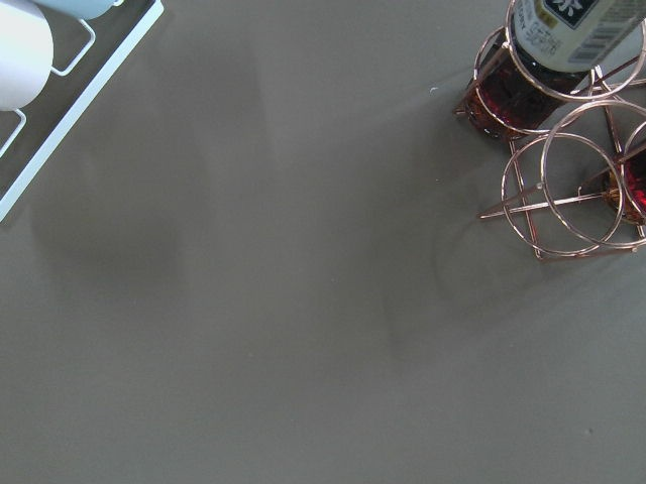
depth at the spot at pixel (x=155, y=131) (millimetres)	385
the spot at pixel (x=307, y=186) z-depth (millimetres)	383
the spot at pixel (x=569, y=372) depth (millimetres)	370
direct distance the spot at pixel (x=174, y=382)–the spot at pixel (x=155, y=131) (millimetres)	202
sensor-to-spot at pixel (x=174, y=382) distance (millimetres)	363
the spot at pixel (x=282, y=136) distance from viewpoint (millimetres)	387
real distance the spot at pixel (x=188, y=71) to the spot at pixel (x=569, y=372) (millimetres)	394
